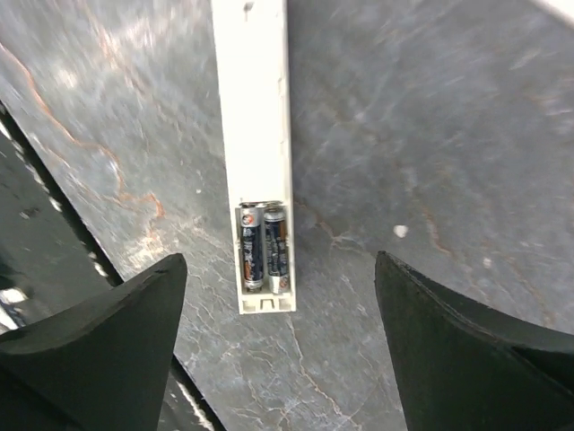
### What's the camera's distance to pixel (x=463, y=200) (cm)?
Maybe 20.8 centimetres.

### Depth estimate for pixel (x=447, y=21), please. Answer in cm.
Around 18.1 centimetres.

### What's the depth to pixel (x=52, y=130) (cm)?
It's 18.9 centimetres away.

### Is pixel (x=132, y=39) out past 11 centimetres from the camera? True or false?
true

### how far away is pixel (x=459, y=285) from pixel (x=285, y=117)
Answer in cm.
About 14.1 centimetres apart.

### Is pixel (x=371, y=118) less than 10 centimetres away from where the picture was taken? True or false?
false

